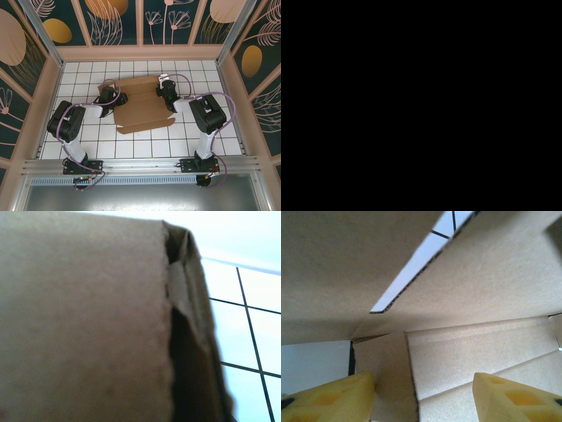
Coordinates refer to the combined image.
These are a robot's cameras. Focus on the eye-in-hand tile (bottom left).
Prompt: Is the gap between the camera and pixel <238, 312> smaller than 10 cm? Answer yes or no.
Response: No.

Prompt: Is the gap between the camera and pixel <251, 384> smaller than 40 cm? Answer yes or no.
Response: Yes.

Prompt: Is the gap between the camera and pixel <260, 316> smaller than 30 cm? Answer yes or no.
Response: Yes.

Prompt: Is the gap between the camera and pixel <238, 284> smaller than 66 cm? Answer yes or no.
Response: Yes.

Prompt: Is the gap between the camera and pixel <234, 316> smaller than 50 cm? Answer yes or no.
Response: Yes.

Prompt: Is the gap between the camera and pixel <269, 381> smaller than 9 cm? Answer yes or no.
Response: No.

